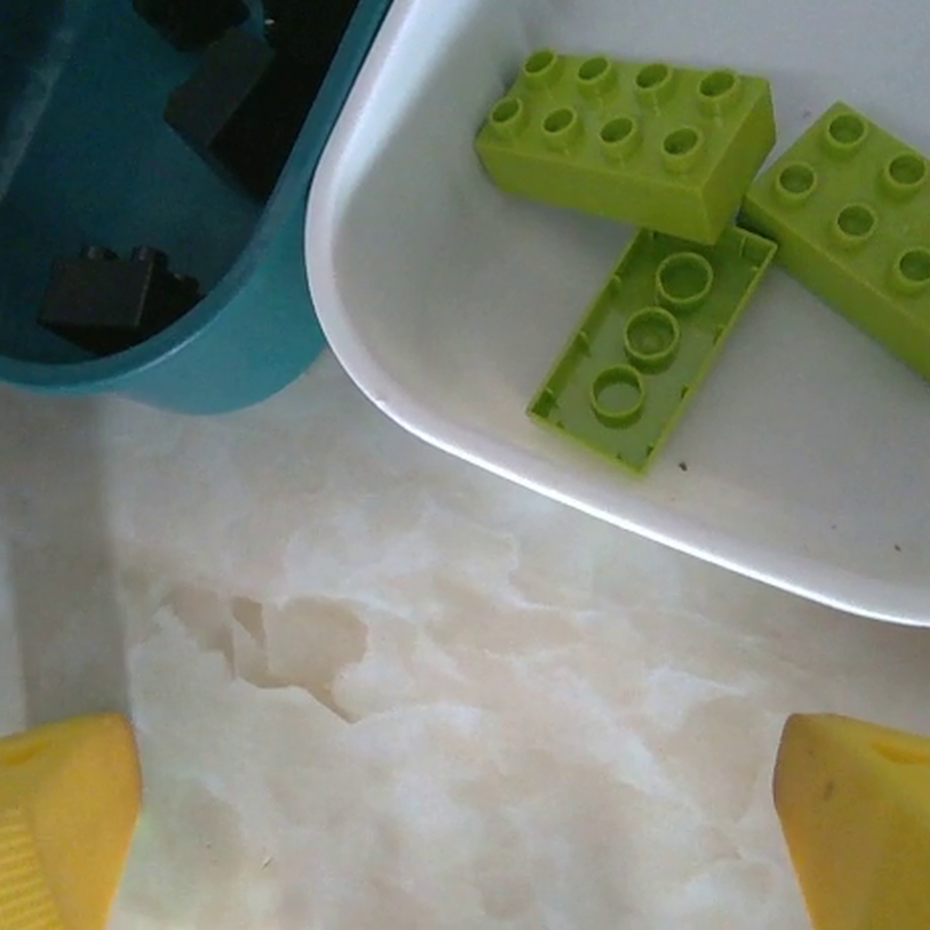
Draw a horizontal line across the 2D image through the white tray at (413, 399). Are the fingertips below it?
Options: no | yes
yes

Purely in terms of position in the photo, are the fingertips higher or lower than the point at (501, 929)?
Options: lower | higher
higher

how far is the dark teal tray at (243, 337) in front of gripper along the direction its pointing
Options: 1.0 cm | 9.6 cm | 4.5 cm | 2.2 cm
9.6 cm

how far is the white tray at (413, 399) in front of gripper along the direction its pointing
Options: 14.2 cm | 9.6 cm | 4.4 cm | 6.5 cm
6.5 cm

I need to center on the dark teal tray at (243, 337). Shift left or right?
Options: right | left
left

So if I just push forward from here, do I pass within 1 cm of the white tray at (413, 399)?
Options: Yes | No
No

